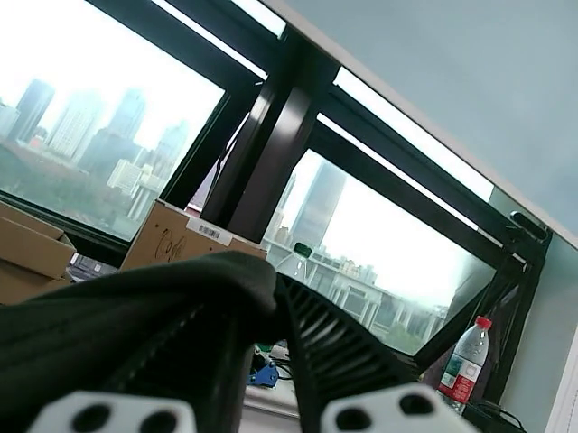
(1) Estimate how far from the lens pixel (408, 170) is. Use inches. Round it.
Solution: approximately 38 inches
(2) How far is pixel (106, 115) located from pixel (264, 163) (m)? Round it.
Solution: approximately 0.33 metres
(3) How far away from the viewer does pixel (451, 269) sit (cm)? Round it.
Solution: approximately 111 centimetres
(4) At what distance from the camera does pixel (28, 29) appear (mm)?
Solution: approximately 731 millimetres
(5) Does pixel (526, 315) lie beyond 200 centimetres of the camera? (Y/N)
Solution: N
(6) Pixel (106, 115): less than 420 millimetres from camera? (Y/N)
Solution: N
